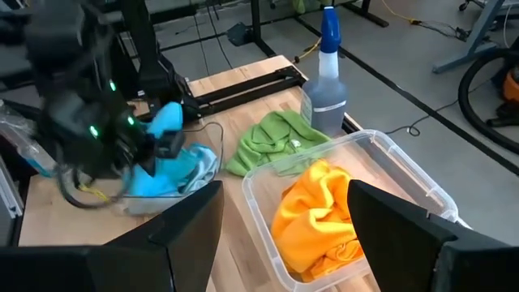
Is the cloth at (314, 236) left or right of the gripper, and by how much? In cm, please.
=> 5.6 right
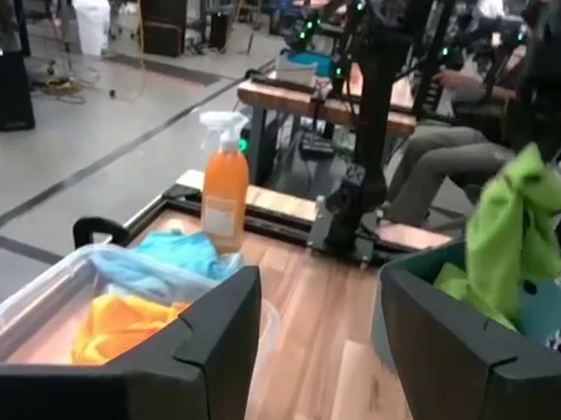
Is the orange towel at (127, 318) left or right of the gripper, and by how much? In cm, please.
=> 18.2 left
